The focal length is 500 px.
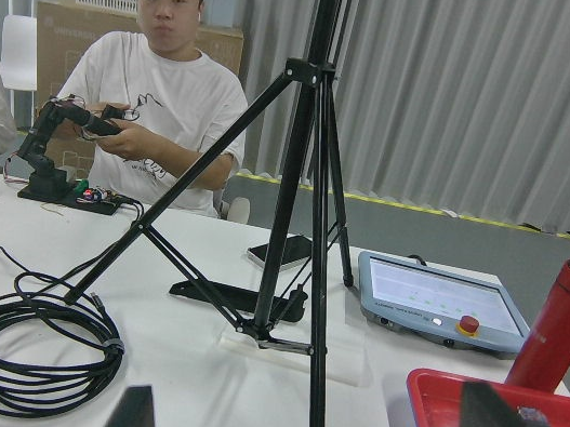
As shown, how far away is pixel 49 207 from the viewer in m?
0.998

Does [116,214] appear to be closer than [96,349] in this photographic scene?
No

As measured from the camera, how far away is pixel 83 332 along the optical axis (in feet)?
2.279

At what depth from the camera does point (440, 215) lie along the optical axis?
11.219 ft

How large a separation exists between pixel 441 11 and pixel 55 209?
270.4cm

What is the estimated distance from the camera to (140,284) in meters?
0.828

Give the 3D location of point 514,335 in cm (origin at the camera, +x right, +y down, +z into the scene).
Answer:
(38.0, 20.3, 84.8)

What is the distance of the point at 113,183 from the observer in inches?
55.06

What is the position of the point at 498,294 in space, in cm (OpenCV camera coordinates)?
(40.5, 15.4, 97.2)

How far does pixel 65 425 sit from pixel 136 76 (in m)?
1.066

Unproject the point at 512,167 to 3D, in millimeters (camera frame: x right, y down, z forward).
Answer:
(1493, -307, 3364)

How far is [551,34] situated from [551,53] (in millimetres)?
114

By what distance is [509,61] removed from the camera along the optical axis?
121.98 inches

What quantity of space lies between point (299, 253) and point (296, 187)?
0.392 meters

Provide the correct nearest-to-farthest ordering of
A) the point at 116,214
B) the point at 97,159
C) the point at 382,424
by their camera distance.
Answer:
1. the point at 382,424
2. the point at 116,214
3. the point at 97,159

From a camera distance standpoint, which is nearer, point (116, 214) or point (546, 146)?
point (116, 214)

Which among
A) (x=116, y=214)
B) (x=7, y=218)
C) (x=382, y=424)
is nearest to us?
(x=382, y=424)

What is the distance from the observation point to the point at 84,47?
2.280 m

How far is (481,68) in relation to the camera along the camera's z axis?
3.123 meters

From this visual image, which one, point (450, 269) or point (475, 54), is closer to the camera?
point (450, 269)

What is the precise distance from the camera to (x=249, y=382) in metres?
0.679

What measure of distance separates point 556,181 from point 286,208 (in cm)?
329.5

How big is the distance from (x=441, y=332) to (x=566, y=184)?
306.2cm
